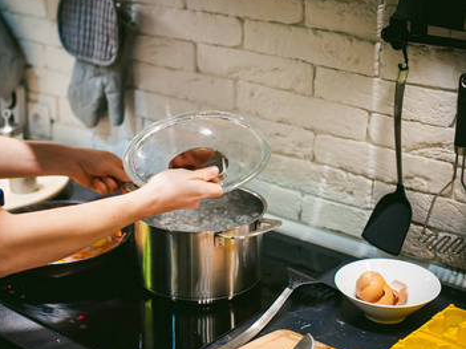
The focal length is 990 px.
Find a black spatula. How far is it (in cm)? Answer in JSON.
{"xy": [394, 202], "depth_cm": 162.3}
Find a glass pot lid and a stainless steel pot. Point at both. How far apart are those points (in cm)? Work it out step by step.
Glass pot lid: pixel (199, 147), depth ≈ 150.2 cm
Stainless steel pot: pixel (203, 252), depth ≈ 152.1 cm
Offset in the image plane ≈ 16.1 cm
Depth offset = 152.1 − 150.2 = 1.9 cm
Distance = √(offset in the image plane² + depth offset²) = √(16.1² + 1.9²) = 16.2 cm
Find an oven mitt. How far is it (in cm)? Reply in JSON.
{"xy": [102, 82], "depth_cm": 194.0}
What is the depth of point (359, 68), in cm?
162.2
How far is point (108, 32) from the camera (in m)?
1.89
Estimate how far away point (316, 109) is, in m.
1.70
